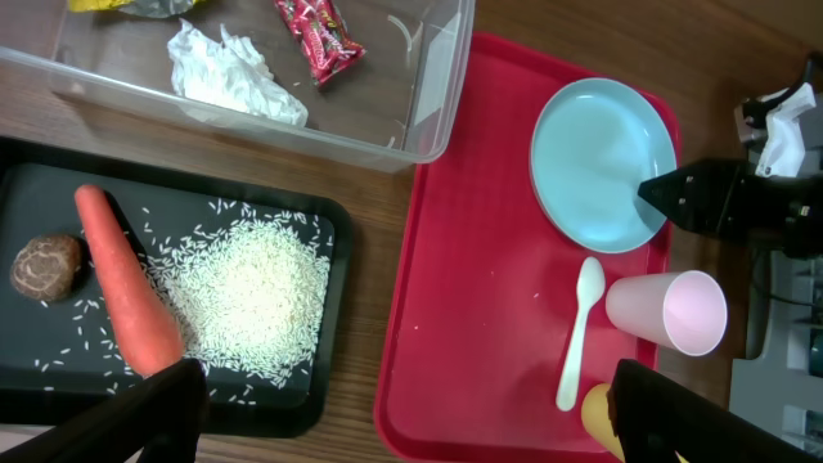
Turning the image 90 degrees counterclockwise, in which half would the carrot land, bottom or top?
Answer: bottom
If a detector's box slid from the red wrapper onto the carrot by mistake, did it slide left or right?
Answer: left
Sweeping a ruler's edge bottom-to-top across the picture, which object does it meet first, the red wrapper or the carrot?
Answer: the carrot
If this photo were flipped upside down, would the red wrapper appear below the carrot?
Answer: yes
